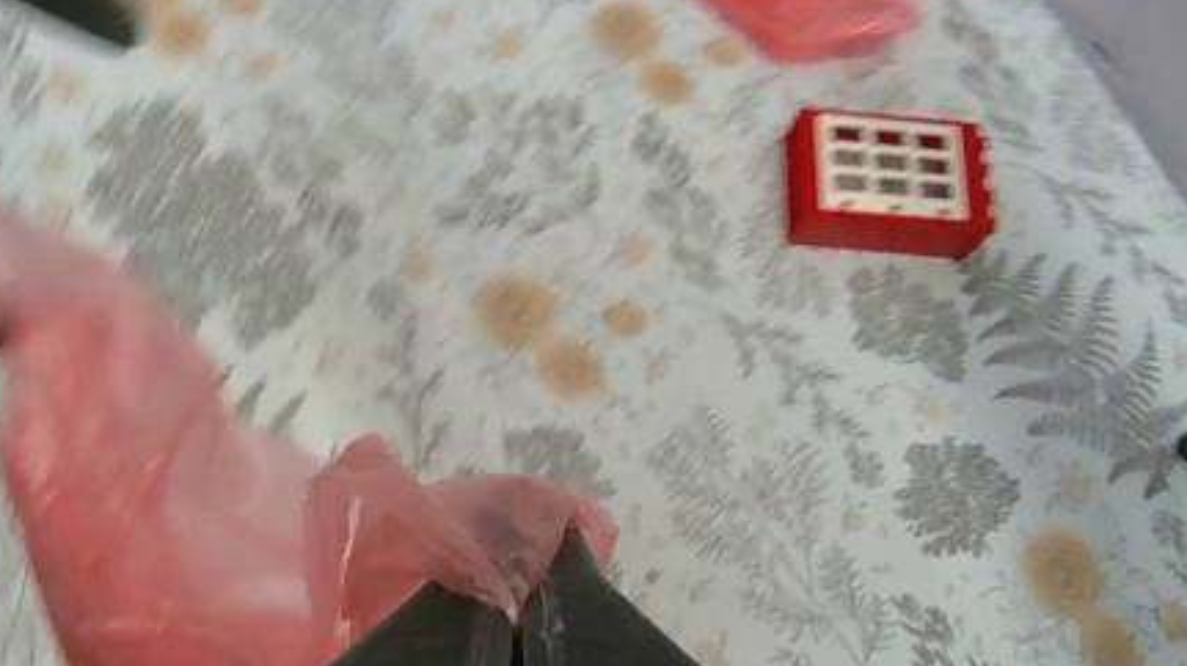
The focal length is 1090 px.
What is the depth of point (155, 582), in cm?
19.6
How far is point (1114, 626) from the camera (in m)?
0.502
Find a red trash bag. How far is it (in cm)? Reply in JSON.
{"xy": [210, 568], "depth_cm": 19.7}
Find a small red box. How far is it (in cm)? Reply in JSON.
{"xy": [877, 183], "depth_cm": 53.8}
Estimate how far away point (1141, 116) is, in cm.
60.2
